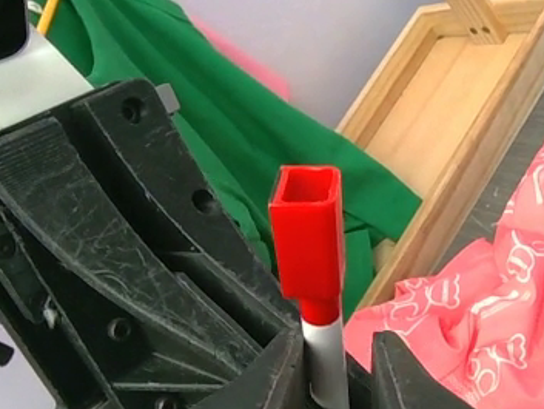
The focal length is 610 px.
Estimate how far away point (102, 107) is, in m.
0.165
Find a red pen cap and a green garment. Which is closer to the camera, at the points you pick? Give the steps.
Red pen cap: at (304, 207), depth ≈ 10.7 cm
Green garment: at (116, 30), depth ≈ 50.7 cm
Comparison: 10.7 < 50.7
Closer: red pen cap
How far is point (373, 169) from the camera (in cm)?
65.2
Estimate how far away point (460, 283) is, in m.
0.512
